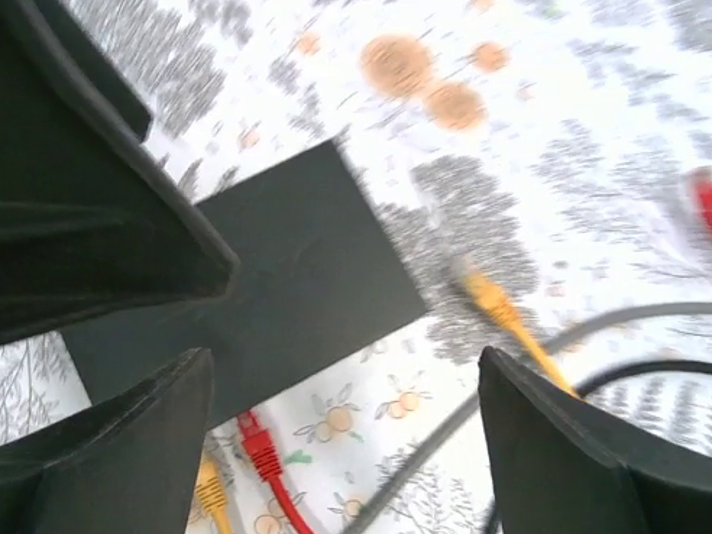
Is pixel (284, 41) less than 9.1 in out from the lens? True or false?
false
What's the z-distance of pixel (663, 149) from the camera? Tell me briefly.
Maybe 12.9 in.
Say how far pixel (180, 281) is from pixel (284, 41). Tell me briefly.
Roughly 9.3 in.
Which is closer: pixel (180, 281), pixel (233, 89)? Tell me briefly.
Pixel (180, 281) is nearer the lens.
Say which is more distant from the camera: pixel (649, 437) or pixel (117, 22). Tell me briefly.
Pixel (117, 22) is more distant.
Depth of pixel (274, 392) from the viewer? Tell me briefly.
Around 10.2 in.
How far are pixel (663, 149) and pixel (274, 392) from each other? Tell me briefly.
Roughly 10.1 in in a straight line.
